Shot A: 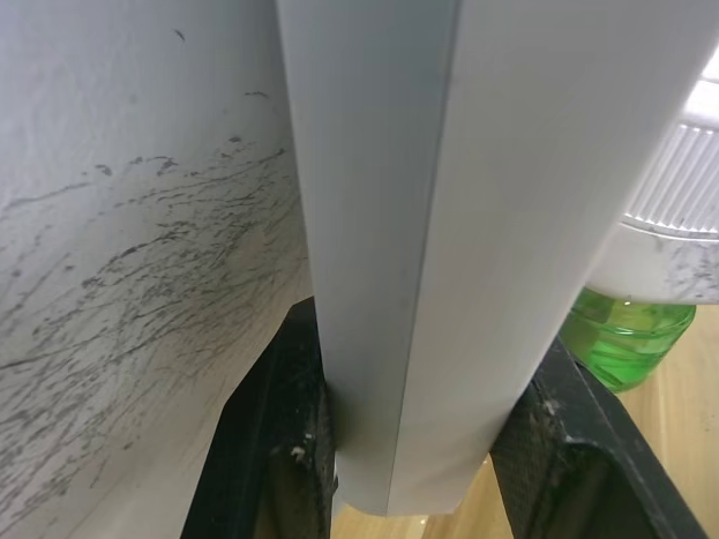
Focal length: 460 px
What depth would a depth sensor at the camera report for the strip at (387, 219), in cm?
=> about 4.7 centimetres
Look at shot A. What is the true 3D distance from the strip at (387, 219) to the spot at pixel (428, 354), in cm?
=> about 1.9 centimetres
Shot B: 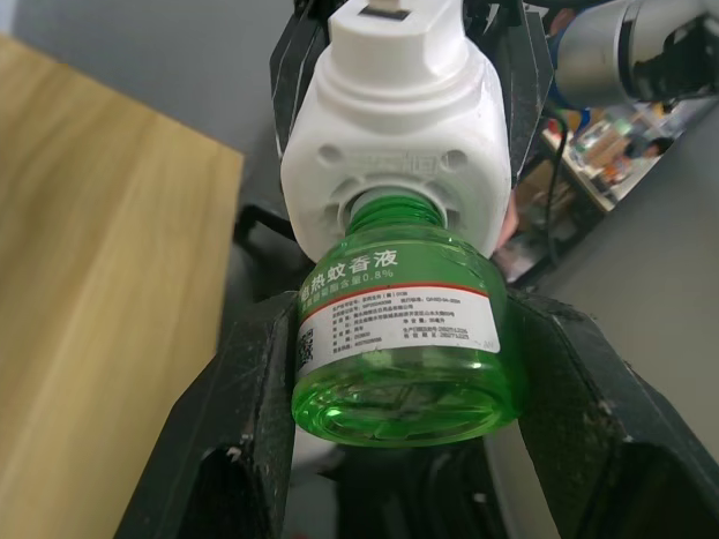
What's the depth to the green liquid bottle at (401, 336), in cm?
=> about 6.7 centimetres
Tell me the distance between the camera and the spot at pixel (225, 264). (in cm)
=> about 43.4 centimetres
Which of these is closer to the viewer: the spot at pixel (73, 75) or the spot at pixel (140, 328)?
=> the spot at pixel (140, 328)
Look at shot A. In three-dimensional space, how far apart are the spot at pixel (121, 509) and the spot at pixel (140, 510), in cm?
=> about 0.6 centimetres
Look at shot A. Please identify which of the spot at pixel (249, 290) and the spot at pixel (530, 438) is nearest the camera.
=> the spot at pixel (530, 438)
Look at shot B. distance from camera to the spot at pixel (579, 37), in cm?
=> about 29.0 centimetres
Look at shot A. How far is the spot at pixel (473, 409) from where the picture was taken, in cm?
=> about 6.4 centimetres
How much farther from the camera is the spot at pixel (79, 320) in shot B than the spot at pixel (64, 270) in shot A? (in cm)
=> 26.1 centimetres
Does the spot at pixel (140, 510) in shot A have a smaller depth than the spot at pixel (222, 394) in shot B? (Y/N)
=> N
